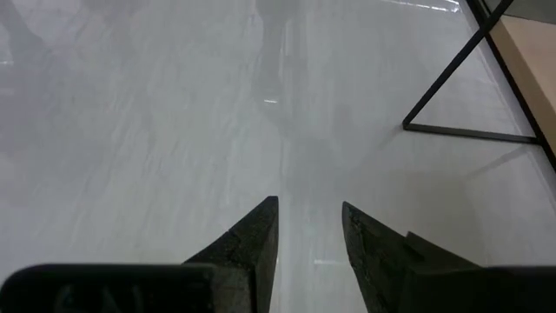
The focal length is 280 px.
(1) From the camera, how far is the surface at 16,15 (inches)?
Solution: Estimated at 12.9 inches.
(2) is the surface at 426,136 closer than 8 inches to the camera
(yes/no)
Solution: No
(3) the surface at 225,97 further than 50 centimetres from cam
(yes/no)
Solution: No
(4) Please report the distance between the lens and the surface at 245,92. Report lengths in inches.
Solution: I'd say 13.1 inches.
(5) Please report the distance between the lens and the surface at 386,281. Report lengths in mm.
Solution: I'd say 69 millimetres.
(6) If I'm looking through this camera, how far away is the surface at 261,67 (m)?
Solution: 0.357 metres from the camera.
